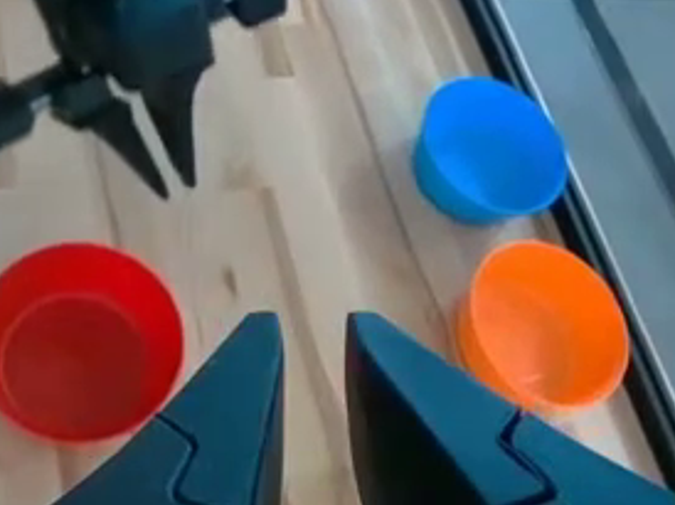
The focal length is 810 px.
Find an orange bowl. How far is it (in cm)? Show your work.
Position in the image: (540, 321)
Opposite edges: (471, 293), (623, 369)
Size in pixels = sqrt((623 - 471)^2 + (369 - 293)^2) = 170 px
Physical size ≈ 11.2 cm
Depth = focal length * physical size / size in pixels = 810 * 11.2 / 170 = 53.4 cm
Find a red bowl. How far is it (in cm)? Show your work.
Position in the image: (75, 319)
Opposite edges: (76, 245), (76, 442)
Size in pixels = 442 - 245 = 197 px
Physical size ≈ 11.5 cm
Depth = focal length * physical size / size in pixels = 810 * 11.5 / 197 = 47.3 cm
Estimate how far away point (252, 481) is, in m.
0.064
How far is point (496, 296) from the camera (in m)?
0.580
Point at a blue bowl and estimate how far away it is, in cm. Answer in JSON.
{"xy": [491, 149], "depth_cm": 64.3}
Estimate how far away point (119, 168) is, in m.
0.564
